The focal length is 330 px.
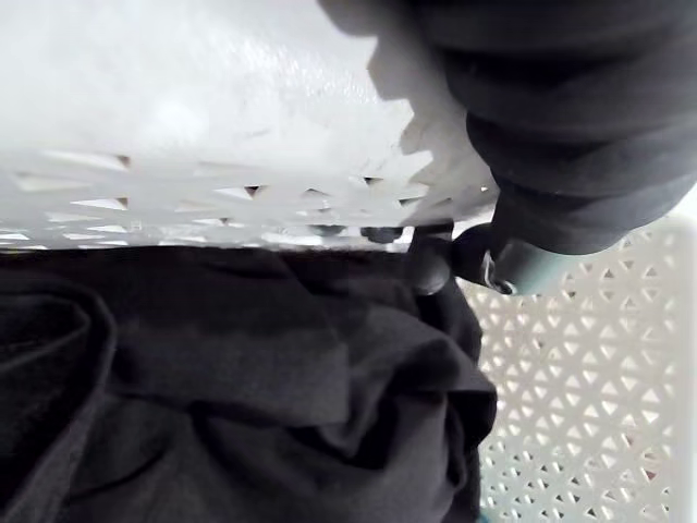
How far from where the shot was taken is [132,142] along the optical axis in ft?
0.24

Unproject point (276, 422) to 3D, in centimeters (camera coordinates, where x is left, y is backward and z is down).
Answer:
(3.0, -12.1, 5.6)

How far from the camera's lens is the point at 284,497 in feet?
0.40

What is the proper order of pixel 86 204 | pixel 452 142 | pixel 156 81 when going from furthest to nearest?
1. pixel 86 204
2. pixel 452 142
3. pixel 156 81

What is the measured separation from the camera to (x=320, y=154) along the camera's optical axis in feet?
0.26

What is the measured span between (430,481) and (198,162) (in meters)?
0.15

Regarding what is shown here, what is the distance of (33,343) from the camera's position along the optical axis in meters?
0.12

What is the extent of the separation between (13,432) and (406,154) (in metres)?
0.14

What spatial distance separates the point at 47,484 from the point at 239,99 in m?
0.13

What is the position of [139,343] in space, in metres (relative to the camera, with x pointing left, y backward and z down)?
(0.080, -0.120, 0.027)

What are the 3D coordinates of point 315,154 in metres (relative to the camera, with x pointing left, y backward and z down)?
(0.010, -0.080, -0.028)

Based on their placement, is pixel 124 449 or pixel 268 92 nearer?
pixel 268 92

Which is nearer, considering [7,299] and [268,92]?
[268,92]

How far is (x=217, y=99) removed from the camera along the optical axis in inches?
2.50

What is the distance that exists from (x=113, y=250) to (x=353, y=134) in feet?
0.40

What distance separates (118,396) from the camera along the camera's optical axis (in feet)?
0.39

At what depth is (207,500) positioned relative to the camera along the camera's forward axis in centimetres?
11.6

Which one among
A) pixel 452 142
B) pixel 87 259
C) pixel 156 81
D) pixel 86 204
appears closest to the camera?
pixel 156 81

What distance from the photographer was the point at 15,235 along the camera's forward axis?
0.12 m

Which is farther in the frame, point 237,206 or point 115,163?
point 237,206

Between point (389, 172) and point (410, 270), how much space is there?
0.06m

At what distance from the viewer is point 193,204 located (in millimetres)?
105

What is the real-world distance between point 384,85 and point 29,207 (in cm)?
11.3
